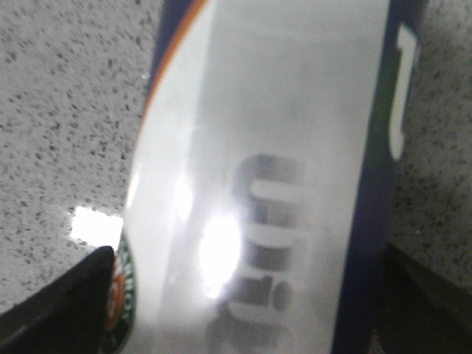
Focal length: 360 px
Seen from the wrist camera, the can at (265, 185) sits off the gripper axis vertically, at 4cm up.
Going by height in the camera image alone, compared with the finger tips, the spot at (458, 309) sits lower.
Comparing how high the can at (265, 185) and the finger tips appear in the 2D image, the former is higher.
